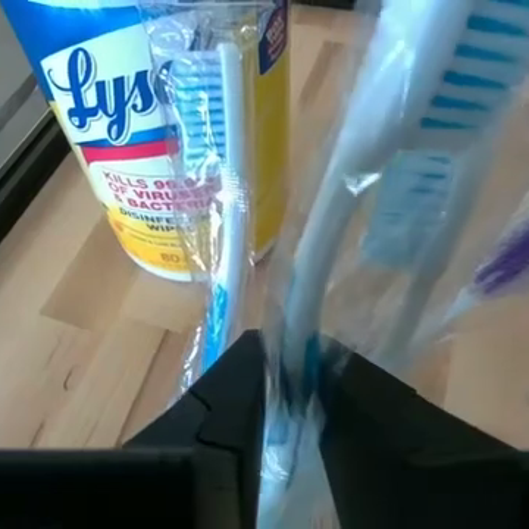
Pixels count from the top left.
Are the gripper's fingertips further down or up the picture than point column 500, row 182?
down
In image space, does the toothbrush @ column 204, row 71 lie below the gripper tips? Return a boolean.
false
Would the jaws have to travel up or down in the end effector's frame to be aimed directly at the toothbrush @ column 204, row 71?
up
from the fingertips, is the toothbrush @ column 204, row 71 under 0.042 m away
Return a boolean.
false
